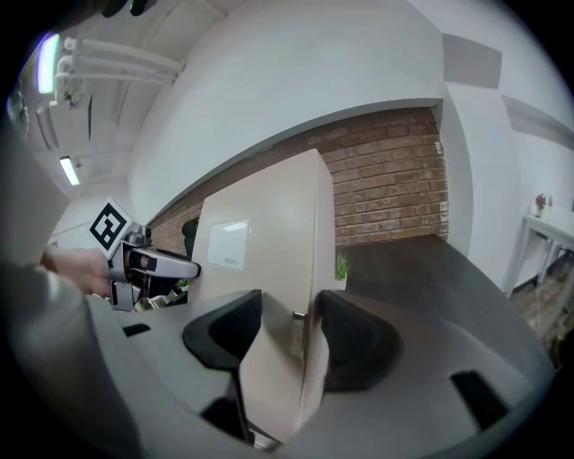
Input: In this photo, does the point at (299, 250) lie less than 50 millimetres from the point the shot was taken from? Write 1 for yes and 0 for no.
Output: 0
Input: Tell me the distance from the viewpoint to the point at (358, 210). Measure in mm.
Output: 677 millimetres
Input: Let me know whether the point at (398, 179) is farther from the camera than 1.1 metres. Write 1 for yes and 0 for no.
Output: 0
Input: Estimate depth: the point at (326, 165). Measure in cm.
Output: 67.2 centimetres
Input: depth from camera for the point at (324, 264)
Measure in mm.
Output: 102 millimetres
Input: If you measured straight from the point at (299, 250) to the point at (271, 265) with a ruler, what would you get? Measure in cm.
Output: 2.7 centimetres
